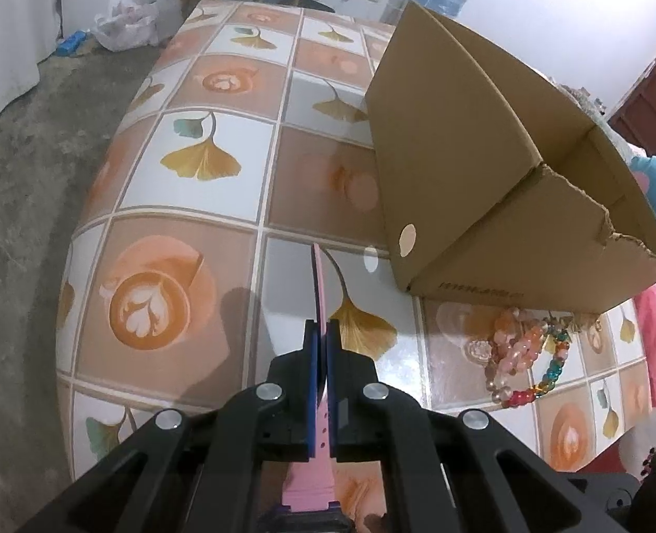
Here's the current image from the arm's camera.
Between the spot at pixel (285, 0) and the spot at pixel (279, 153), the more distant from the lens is the spot at pixel (285, 0).
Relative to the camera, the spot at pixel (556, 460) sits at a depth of 16.0 cm.
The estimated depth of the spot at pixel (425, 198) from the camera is 16.1 cm.
